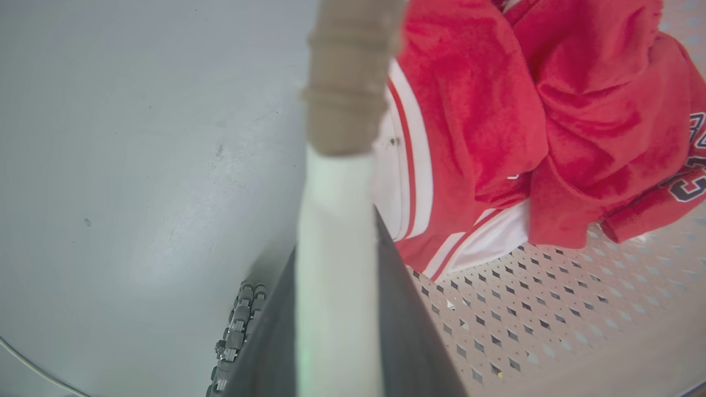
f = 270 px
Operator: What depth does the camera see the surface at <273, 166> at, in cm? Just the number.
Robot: 44.1
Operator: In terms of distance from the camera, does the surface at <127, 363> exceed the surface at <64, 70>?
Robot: Yes.
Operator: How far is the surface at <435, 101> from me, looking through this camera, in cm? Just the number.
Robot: 17.9
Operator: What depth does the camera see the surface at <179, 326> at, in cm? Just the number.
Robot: 46.1
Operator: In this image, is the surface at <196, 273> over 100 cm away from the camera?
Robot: No.
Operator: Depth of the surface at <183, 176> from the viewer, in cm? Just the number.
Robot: 40.9
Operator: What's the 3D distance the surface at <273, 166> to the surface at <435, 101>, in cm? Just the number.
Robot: 32.1
